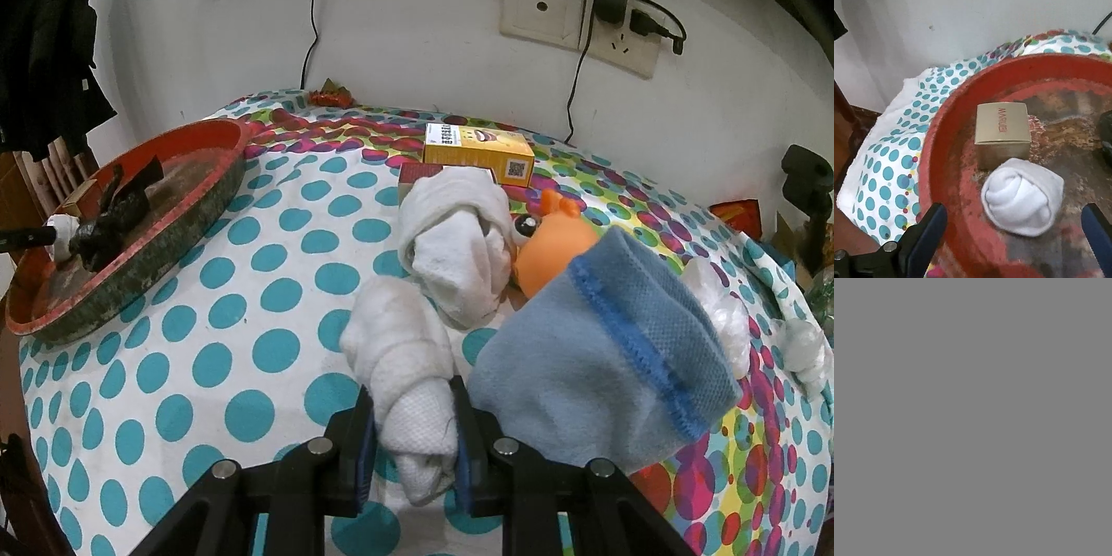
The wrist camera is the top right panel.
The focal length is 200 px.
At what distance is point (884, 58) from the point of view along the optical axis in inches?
29.20

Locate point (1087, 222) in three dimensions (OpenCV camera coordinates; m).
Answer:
(0.061, 0.046, 0.088)

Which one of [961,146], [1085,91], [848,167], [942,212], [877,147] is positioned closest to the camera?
[942,212]

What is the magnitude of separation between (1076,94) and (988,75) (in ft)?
0.400

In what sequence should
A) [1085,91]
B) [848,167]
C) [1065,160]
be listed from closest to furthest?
[1065,160] < [1085,91] < [848,167]

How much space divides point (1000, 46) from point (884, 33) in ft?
1.548

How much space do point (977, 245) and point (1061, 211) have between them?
75 millimetres

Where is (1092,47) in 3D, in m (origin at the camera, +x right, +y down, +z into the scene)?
(0.204, -0.171, 0.283)

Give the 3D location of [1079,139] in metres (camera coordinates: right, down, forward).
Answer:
(0.112, -0.001, 0.190)

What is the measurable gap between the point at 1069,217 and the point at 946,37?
0.565 m

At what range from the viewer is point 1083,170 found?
16.7 centimetres

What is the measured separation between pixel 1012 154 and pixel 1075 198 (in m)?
0.069

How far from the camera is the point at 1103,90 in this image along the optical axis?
23.7cm

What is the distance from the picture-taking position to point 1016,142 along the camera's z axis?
5.82 inches

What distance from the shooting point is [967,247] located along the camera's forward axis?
0.451 ft

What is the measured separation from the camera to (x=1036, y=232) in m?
0.124

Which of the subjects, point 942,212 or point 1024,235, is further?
point 1024,235

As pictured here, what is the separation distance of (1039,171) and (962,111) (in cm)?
11.2

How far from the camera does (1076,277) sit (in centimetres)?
10.8

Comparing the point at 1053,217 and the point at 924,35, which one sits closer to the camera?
the point at 1053,217

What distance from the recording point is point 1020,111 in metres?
0.165

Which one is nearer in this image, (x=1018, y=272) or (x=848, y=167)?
(x=1018, y=272)

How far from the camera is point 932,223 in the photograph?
94mm
